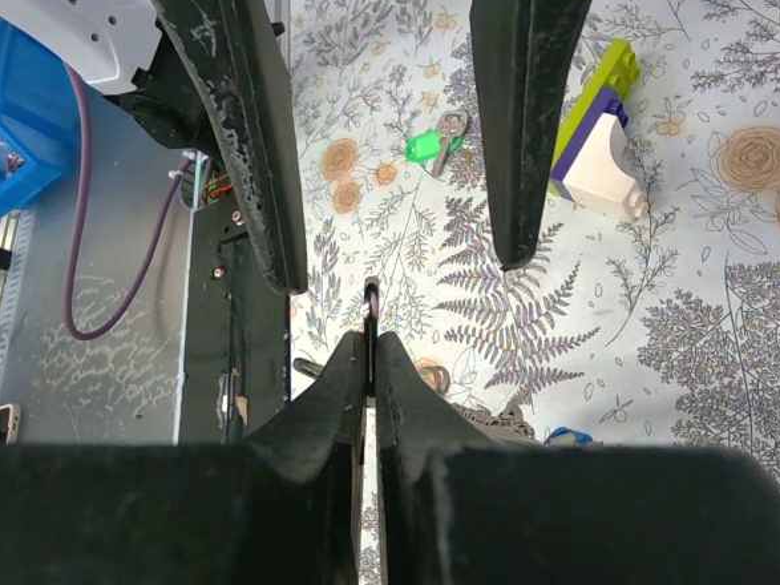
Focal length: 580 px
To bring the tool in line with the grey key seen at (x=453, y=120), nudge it right.
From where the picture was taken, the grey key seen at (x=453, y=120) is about 43.6 centimeters away.
